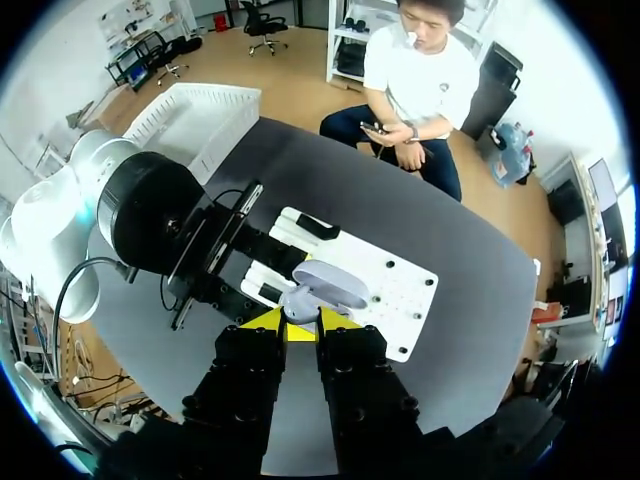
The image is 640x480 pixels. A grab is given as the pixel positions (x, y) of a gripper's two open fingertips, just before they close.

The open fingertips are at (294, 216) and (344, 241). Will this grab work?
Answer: Yes

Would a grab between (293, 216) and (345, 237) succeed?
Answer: Yes

